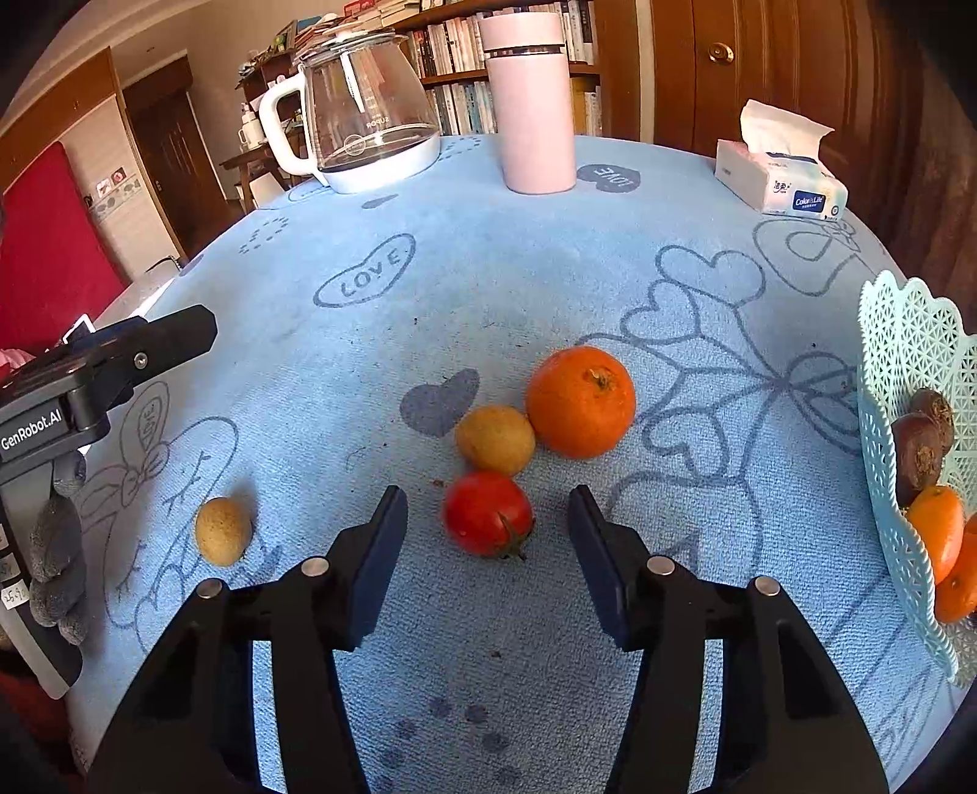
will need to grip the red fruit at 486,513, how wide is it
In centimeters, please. 3
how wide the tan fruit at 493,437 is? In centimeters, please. 3
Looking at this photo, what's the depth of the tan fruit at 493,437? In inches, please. 5
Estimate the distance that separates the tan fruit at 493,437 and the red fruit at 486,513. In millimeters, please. 28
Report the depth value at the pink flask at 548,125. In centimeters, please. 23
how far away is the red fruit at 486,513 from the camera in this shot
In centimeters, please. 11
